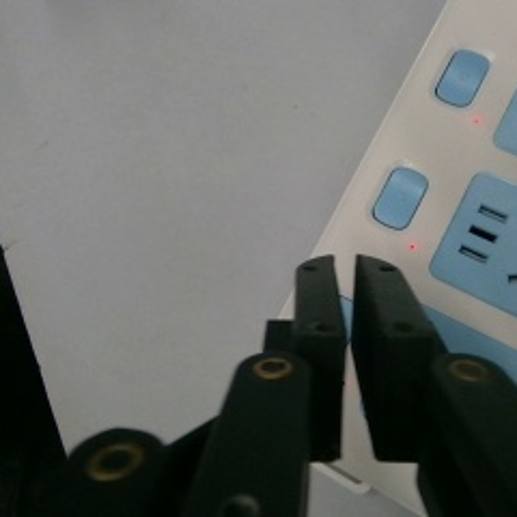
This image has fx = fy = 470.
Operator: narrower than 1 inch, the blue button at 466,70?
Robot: Yes.
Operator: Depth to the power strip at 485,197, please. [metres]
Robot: 0.131 metres.
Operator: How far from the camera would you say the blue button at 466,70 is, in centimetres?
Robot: 14.0 centimetres.
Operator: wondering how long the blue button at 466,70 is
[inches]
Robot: 0.7 inches.
